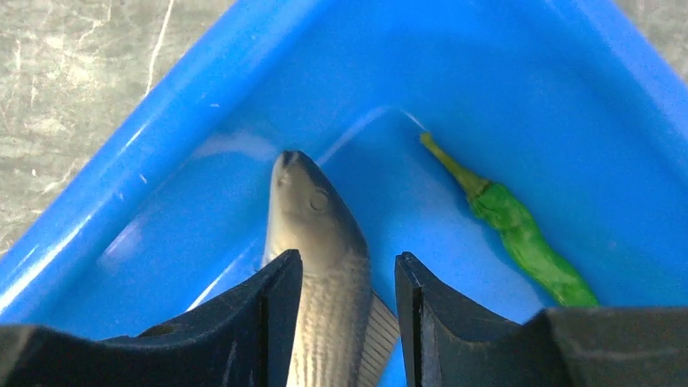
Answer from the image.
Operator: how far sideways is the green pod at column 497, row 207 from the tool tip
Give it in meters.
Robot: 0.080m right
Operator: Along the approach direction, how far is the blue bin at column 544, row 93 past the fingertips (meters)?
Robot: 0.034m
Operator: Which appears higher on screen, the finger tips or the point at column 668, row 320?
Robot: the finger tips
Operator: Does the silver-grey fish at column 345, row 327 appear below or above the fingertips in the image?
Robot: below
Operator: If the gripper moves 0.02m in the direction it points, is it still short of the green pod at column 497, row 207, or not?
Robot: yes
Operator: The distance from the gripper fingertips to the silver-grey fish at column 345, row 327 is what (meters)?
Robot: 0.066m
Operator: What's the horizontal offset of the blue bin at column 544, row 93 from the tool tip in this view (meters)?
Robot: 0.068m right
